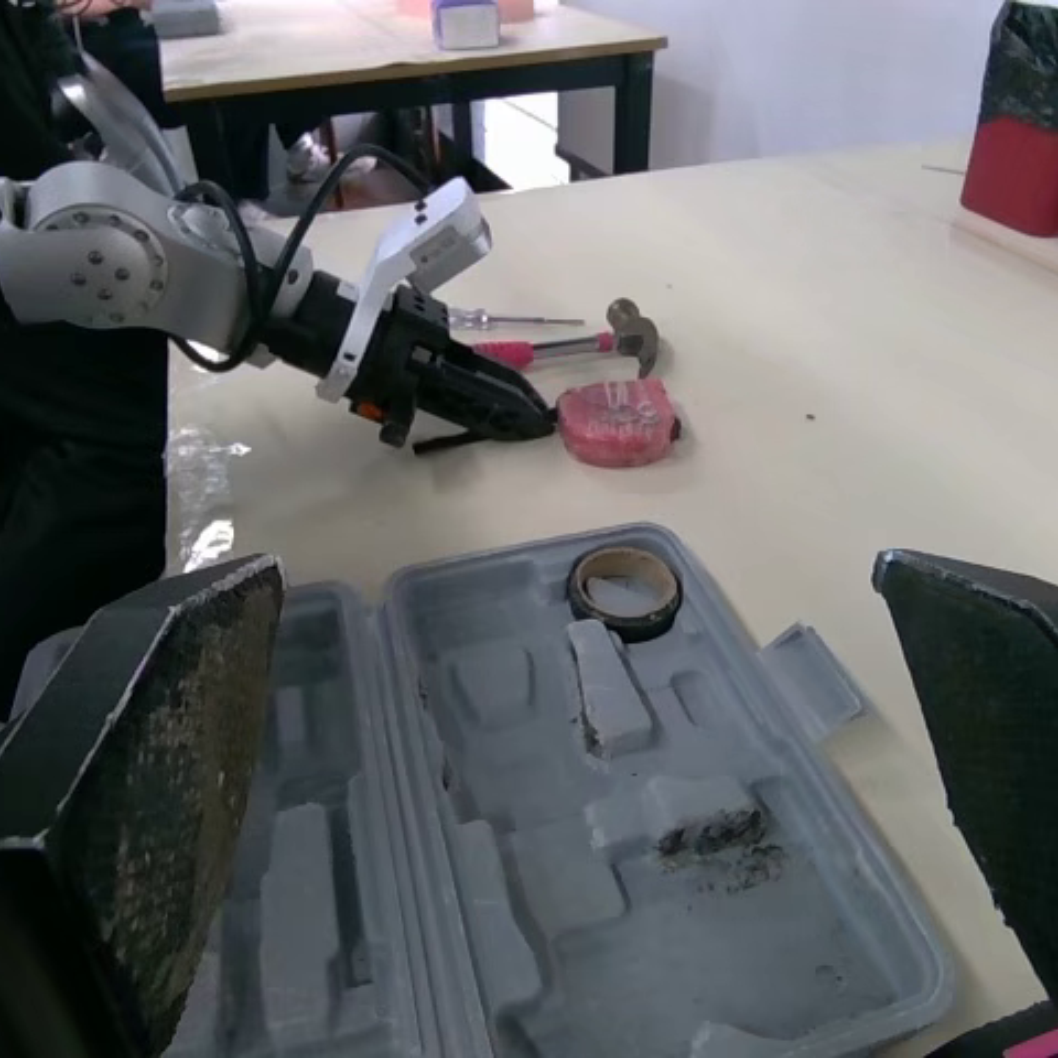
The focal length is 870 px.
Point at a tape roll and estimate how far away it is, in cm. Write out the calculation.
Location: (627, 589)
Opposite edges: (574, 564), (674, 615)
Span in pixels = sqrt((674 - 574)^2 + (615 - 564)^2) = 112 px
Actual span: about 4.2 cm
Distance = focal length * actual span / span in pixels = 870 * 4.2 / 112 = 32.6 cm
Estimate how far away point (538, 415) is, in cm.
44.0
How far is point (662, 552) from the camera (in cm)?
34.4
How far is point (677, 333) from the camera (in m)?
0.549
